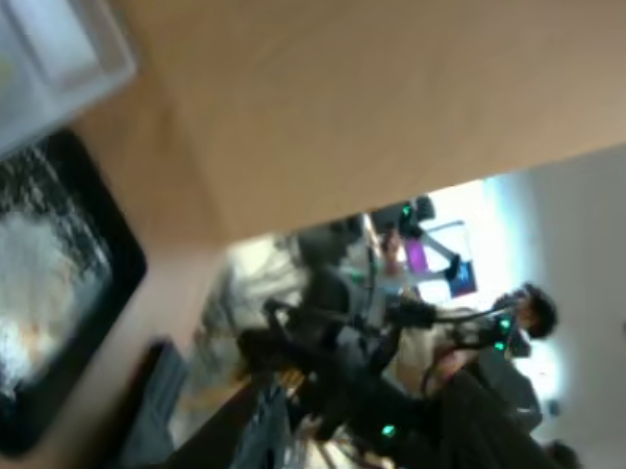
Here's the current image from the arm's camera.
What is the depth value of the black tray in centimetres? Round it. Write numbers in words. fifty-seven centimetres
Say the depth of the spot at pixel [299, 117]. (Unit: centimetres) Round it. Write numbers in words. eighty-seven centimetres
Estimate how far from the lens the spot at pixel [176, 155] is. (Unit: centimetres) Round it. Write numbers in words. eighty-four centimetres
